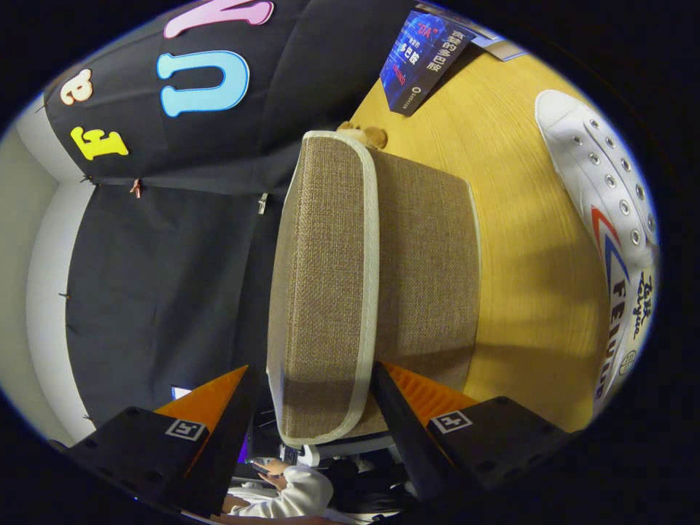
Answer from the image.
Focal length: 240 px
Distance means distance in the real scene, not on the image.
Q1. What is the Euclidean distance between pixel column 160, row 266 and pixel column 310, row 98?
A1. 103.5 centimetres

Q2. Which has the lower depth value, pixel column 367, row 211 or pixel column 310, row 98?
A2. Pixel column 367, row 211

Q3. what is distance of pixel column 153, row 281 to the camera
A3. 84.8 centimetres

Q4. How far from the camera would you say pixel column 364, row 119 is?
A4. 51.5 centimetres

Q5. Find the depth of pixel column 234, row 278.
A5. 95.1 centimetres

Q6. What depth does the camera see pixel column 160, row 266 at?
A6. 87.2 centimetres

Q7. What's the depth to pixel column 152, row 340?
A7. 78.5 centimetres

